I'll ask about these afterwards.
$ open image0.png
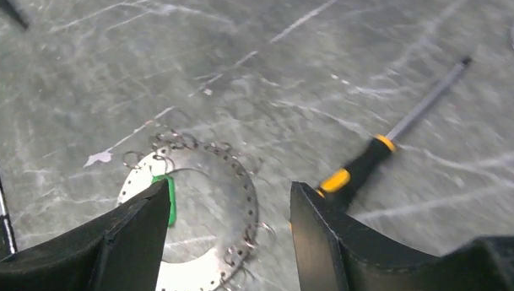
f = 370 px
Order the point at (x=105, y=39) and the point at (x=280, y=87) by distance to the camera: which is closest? The point at (x=280, y=87).
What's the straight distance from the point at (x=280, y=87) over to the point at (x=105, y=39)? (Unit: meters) About 0.223 m.
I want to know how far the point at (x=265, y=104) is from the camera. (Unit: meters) About 0.342 m.
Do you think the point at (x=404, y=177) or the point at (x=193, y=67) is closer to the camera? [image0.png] The point at (x=404, y=177).
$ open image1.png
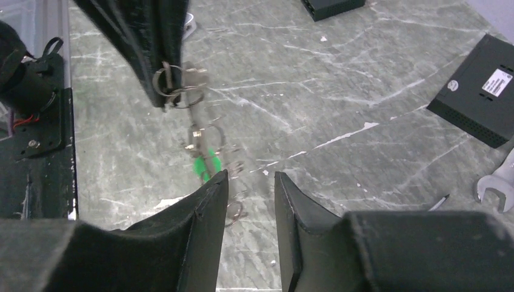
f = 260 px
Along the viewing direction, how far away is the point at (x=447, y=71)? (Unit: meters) About 0.408 m.
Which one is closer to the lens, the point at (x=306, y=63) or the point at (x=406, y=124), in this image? The point at (x=406, y=124).
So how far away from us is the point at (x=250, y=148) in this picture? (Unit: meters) About 0.374 m.
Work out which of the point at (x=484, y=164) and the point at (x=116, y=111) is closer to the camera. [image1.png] The point at (x=484, y=164).
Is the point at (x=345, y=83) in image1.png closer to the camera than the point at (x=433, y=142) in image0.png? No.
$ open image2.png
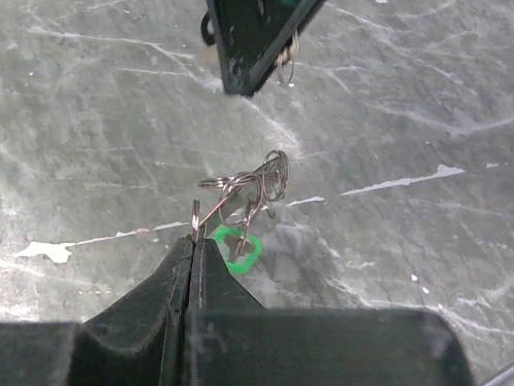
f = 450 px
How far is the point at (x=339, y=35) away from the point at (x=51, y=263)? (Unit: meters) About 0.299 m.
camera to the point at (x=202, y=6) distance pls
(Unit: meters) About 0.392 m.
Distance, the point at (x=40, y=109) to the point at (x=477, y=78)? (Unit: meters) About 0.361 m.
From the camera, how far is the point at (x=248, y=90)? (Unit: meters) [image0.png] About 0.350 m.
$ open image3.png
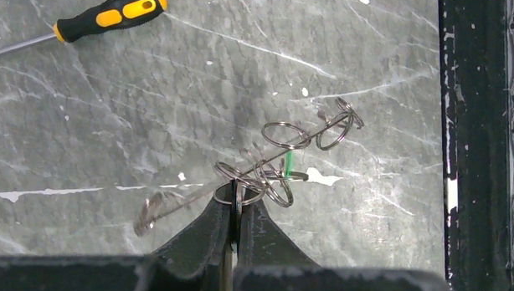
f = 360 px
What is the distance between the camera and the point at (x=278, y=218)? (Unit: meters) About 0.349 m.
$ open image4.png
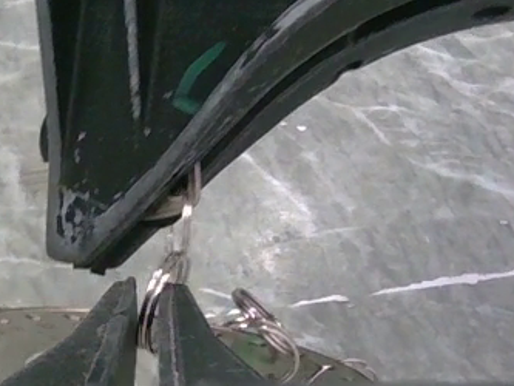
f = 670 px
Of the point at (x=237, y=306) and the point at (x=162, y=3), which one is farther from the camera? The point at (x=237, y=306).
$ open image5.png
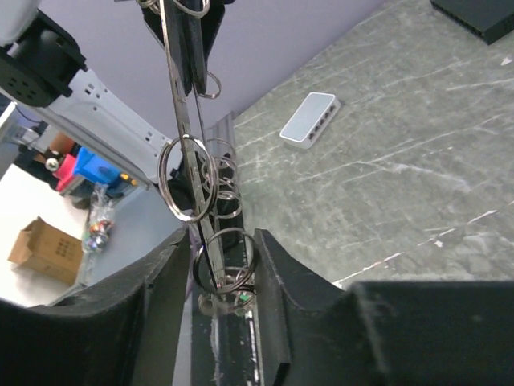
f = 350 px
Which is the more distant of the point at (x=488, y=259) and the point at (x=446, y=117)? The point at (x=446, y=117).
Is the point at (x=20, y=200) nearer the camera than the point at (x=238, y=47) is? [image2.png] No.
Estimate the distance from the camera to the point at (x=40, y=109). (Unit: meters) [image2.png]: About 0.329 m.
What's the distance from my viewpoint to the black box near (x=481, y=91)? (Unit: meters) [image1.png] About 0.360 m.
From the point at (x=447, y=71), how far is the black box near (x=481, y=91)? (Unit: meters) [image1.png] About 0.064 m.
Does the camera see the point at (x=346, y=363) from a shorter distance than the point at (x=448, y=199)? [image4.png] Yes.
